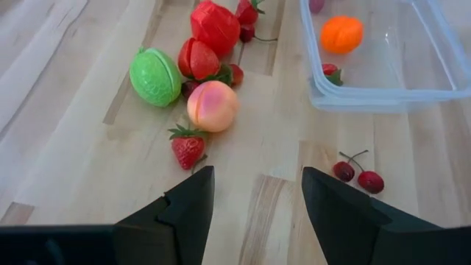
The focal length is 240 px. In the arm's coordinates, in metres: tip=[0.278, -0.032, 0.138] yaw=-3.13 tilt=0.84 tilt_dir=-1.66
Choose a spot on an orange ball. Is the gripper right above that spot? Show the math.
Orange ball: at (342, 29)
Spot straight below the gripper: (232, 221)
Offset right in the picture ≈ 0.129 m
Offset up in the picture ≈ 0.218 m
Picture right, in the arm's axes = (cos(yaw), sin(yaw)) = (cos(-3.13), sin(-3.13)) = (-1.000, -0.012)
Picture up, in the arm's axes = (-sin(yaw), cos(yaw)) = (0.012, -1.000)
Move = offset right * picture right + offset up * picture up = 0.129 * (-1.000, -0.012) + 0.218 * (0.012, -1.000) = (-0.126, -0.220) m
Target = tip + move = (0.278, -0.032) + (-0.126, -0.220) = (0.152, -0.252) m
Distance to move = sqrt((-0.126)^2 + (-0.220)^2) = 0.254 m
Lined up (within 0.02 m)? 0.254 >= 0.02, so no
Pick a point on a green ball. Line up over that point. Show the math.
Green ball: at (154, 73)
Spot straight below the gripper: (232, 221)
Offset right in the picture ≈ -0.086 m
Offset up in the picture ≈ 0.135 m
Picture right, in the arm's axes = (cos(yaw), sin(yaw)) = (cos(-3.13), sin(-3.13)) = (-1.000, -0.012)
Picture up, in the arm's axes = (-sin(yaw), cos(yaw)) = (0.012, -1.000)
Move = offset right * picture right + offset up * picture up = -0.086 * (-1.000, -0.012) + 0.135 * (0.012, -1.000) = (0.088, -0.134) m
Target = tip + move = (0.278, -0.032) + (0.088, -0.134) = (0.366, -0.166) m
Distance to move = sqrt(0.088^2 + (-0.134)^2) = 0.160 m
Lined up to begin with (within 0.02 m)? 0.160 >= 0.02, so no
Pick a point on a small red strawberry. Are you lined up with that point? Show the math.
Small red strawberry: at (238, 73)
Spot straight below the gripper: (232, 221)
Offset right in the picture ≈ 0.002 m
Offset up in the picture ≈ 0.165 m
Picture right, in the arm's axes = (cos(yaw), sin(yaw)) = (cos(-3.13), sin(-3.13)) = (-1.000, -0.012)
Picture up, in the arm's axes = (-sin(yaw), cos(yaw)) = (0.012, -1.000)
Move = offset right * picture right + offset up * picture up = 0.002 * (-1.000, -0.012) + 0.165 * (0.012, -1.000) = (0.000, -0.165) m
Target = tip + move = (0.278, -0.032) + (0.000, -0.165) = (0.278, -0.197) m
Distance to move = sqrt(0.000^2 + (-0.165)^2) = 0.165 m
Lined up (within 0.02 m)? 0.165 >= 0.02, so no
